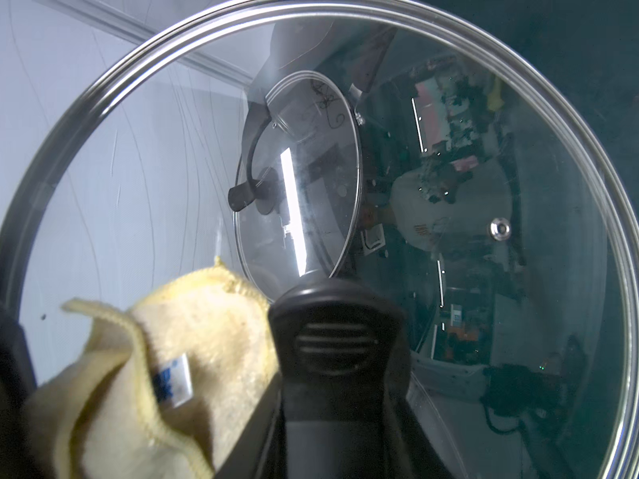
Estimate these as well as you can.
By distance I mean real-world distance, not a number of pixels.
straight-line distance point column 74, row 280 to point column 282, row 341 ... 20.1 in
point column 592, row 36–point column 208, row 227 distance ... 23.4 in
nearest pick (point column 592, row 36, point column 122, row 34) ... point column 592, row 36
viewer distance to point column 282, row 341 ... 3.0 in
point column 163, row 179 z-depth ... 21.3 in
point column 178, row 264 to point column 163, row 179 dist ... 6.3 in
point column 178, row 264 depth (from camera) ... 20.5 in
